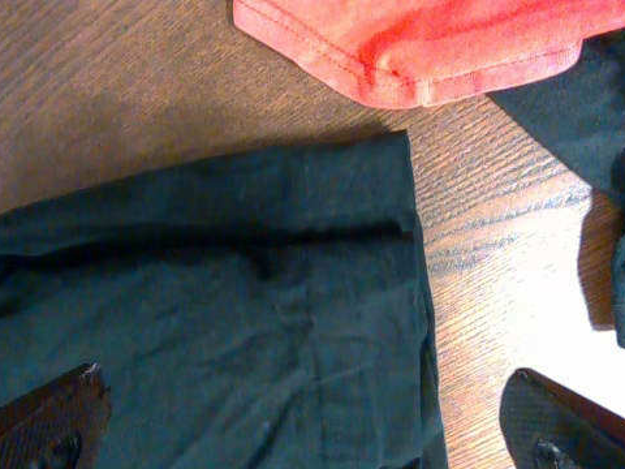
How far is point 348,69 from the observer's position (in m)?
0.183

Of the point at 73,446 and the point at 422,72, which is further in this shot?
the point at 422,72

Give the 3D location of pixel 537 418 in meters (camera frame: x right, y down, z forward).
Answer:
(0.044, 0.036, 0.083)

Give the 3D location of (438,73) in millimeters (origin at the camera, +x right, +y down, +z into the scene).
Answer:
(53, -68, 177)

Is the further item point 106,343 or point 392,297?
point 106,343

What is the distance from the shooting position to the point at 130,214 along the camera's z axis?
19.8 cm

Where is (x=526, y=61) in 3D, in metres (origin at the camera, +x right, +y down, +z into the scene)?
(0.086, -0.070, 0.170)

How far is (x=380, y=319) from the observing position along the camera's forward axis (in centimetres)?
19.0

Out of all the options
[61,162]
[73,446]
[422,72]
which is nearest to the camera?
[73,446]

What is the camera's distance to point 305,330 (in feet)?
0.639

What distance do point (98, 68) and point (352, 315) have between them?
6.49 inches

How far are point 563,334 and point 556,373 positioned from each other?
1.9 centimetres

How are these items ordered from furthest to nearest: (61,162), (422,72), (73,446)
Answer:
(61,162) > (422,72) > (73,446)

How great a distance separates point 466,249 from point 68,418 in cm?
16.1

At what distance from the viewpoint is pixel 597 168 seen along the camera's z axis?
6.93 inches

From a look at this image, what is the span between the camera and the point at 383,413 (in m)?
0.197

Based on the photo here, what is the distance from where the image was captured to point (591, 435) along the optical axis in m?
0.068

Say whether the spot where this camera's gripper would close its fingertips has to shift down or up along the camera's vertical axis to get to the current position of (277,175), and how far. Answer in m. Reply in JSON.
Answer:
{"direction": "up", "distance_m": 0.061}

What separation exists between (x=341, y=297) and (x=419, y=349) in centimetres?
4.4

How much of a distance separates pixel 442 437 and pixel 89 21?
255 mm

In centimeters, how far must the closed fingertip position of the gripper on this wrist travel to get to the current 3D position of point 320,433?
12.3

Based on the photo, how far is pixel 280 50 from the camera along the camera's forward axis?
18.4cm

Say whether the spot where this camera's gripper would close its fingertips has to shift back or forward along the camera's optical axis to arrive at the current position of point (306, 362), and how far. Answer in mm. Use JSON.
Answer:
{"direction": "forward", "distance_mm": 102}

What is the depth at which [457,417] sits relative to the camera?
0.654ft

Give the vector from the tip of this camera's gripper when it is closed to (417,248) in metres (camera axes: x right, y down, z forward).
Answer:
(0.048, -0.028, 0.094)

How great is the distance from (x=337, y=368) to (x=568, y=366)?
10.3cm
